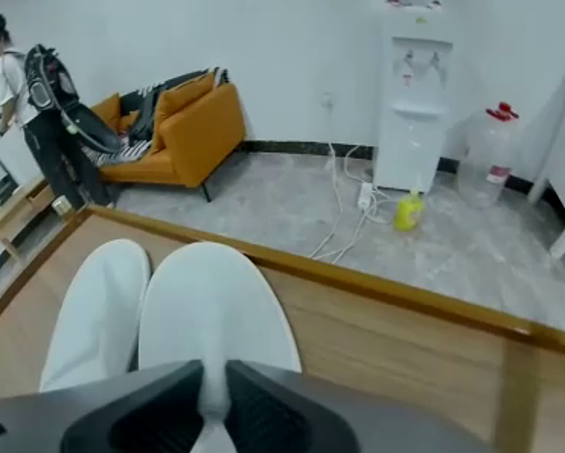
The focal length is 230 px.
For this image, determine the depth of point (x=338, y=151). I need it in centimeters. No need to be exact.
154 centimeters.
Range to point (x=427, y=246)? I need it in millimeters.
1011 millimeters.
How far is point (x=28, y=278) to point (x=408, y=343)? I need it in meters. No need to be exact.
0.44 meters.
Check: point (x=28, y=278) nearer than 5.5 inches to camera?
Nope.
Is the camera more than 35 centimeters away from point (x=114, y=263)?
Nope.
